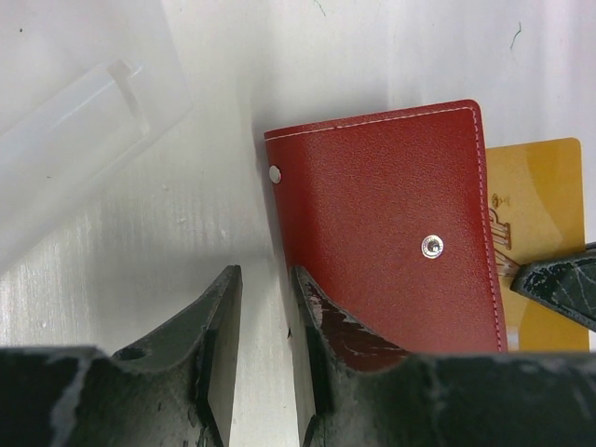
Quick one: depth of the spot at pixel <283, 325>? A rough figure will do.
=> 16 cm
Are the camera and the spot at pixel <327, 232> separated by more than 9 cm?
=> yes
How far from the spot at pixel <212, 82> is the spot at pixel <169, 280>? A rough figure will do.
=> 7 cm
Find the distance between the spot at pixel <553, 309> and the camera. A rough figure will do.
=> 15 cm
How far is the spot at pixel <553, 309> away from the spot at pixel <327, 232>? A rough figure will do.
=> 8 cm
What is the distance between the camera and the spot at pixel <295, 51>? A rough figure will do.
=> 16 cm
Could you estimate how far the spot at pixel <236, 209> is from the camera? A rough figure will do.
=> 15 cm
